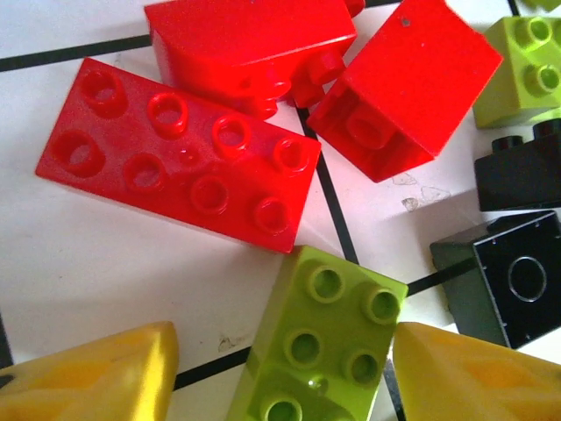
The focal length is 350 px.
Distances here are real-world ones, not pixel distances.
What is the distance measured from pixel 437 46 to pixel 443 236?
0.06 metres

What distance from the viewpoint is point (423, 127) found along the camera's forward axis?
3.39 inches

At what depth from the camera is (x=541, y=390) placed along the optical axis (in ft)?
0.20

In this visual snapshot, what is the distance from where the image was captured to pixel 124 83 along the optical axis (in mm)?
82

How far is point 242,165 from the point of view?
0.09 meters

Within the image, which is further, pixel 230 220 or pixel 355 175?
pixel 355 175

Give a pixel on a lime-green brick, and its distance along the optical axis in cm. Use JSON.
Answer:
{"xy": [329, 337], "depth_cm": 8.6}

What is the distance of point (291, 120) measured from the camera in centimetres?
11.2

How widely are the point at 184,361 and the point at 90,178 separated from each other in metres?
0.06

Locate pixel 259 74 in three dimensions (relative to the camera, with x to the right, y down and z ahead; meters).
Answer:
(-0.005, -0.033, 0.084)

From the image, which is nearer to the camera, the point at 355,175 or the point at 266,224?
the point at 266,224

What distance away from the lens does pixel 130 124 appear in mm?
82

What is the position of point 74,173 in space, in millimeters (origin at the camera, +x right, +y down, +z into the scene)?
(-47, -9, 79)

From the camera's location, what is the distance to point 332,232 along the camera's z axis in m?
0.11

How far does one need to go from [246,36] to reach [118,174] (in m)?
0.04

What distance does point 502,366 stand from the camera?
7.1 centimetres

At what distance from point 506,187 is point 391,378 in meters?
0.07
